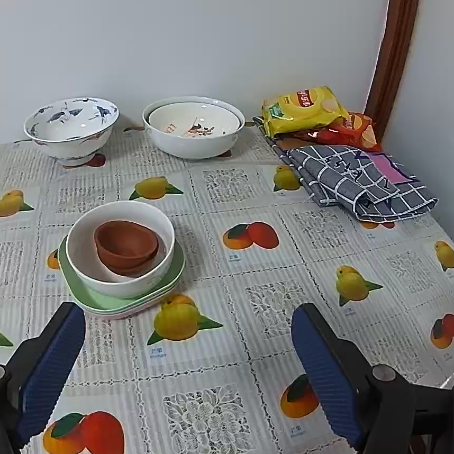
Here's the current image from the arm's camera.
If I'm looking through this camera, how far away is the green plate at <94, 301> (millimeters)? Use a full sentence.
The camera is separated from the green plate at <94, 301> by 333 millimeters.
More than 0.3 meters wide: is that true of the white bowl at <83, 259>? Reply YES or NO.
NO
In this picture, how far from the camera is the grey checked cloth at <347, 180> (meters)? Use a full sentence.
Relative to the camera, the grey checked cloth at <347, 180> sits at a depth of 0.475 meters.
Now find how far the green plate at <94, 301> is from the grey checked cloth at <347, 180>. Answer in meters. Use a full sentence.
distance from the grey checked cloth at <347, 180> to the green plate at <94, 301> is roughly 0.412 meters
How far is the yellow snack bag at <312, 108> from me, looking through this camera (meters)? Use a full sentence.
The yellow snack bag at <312, 108> appears at a camera distance of 0.615 meters.
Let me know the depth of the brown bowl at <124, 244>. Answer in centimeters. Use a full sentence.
The camera is separated from the brown bowl at <124, 244> by 37.3 centimeters.
